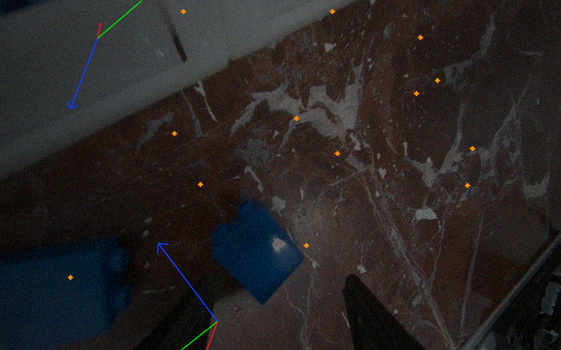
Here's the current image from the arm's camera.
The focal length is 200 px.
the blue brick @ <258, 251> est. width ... 0.041 m.
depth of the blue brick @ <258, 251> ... 0.098 m.
